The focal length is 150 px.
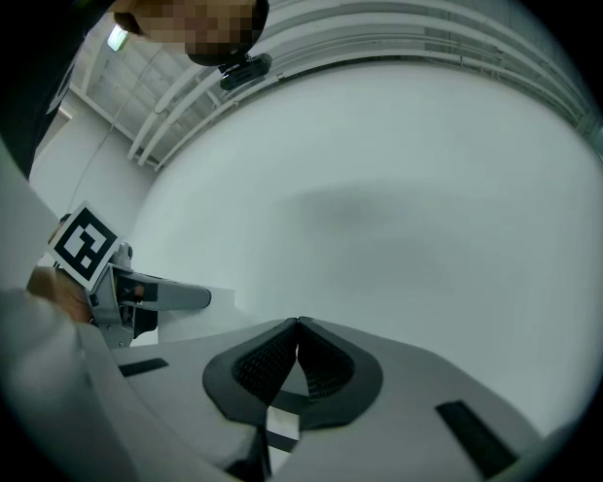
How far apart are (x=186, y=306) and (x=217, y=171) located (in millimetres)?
526

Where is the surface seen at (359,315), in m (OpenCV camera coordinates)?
(0.076, 0.098, 0.175)

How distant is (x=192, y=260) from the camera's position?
1.140 feet

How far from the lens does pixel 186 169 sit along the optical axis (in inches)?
28.42

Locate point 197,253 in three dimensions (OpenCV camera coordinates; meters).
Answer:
(-0.280, 0.033, 0.348)

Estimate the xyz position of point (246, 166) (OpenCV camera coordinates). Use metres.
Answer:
(-0.167, -0.228, 0.405)

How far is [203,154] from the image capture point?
67.7 cm

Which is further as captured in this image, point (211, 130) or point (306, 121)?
point (211, 130)

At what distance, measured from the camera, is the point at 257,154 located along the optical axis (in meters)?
0.411

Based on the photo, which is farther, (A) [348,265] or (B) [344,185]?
(B) [344,185]

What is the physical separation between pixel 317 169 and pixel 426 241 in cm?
23.9

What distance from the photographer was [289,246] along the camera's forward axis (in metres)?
0.250

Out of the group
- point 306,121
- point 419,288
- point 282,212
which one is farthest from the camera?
point 306,121

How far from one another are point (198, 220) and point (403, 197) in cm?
52.6

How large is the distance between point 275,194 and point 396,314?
302 millimetres

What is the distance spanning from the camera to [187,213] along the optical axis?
0.464 metres

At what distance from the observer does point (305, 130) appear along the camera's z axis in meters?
0.366

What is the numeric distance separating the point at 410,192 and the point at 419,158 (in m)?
0.092

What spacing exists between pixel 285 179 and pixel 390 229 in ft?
0.782

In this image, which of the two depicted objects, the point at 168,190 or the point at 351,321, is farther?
the point at 168,190

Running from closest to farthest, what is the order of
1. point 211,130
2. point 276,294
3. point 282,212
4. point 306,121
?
1. point 276,294
2. point 282,212
3. point 306,121
4. point 211,130

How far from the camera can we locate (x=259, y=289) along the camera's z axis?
242mm

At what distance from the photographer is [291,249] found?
0.246 meters
